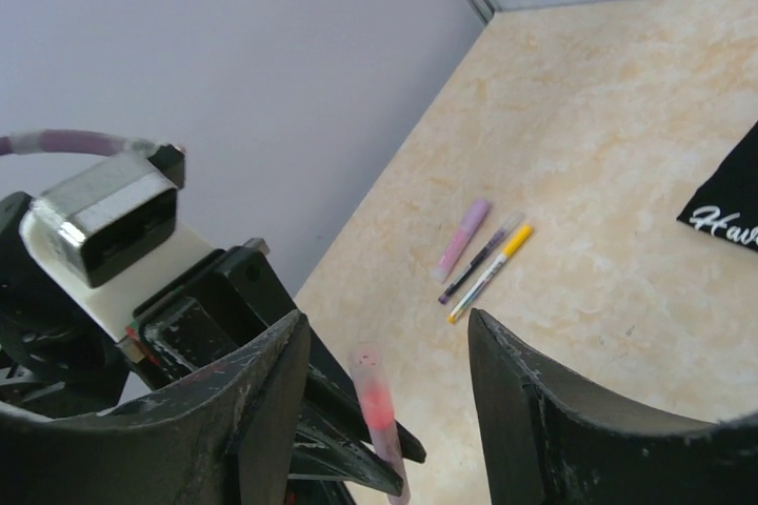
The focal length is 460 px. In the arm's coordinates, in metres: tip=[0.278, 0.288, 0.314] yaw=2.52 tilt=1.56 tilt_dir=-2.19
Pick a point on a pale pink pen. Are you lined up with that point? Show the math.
Pale pink pen: at (365, 367)
Spot straight below the gripper: (650, 488)
Offset right in the picture ~ -0.022 m
Offset up in the picture ~ -0.006 m, ignoring height (the point only appears above the landing spot because of the viewpoint)
Picture right, in the arm's axes = (cos(yaw), sin(yaw)) = (cos(2.52), sin(2.52)) = (-0.813, 0.582)
Picture up, in the arm's axes = (-sin(yaw), cos(yaw)) = (-0.582, -0.813)
Move = offset right * picture right + offset up * picture up = -0.022 * (-0.813, 0.582) + (-0.006) * (-0.582, -0.813) = (0.021, -0.008) m
Goal = tip + move = (0.278, 0.288) + (0.021, -0.008) = (0.299, 0.280) m
Length of the move = sqrt(0.021**2 + (-0.008)**2) = 0.022 m
Lined up (within 0.02 m)? 0.022 >= 0.02, so no
